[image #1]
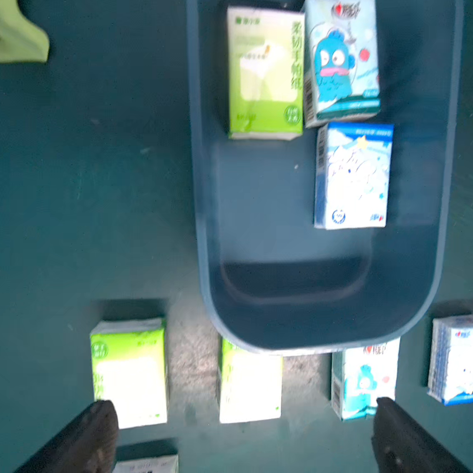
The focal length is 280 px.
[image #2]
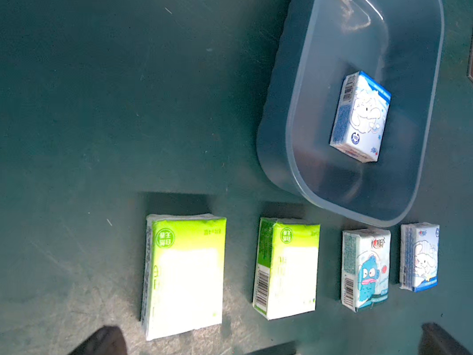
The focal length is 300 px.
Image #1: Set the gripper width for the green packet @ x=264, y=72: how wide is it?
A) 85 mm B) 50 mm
B
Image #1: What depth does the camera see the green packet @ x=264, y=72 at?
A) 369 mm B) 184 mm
B
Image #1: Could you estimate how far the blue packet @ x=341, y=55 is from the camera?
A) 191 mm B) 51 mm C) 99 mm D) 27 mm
A
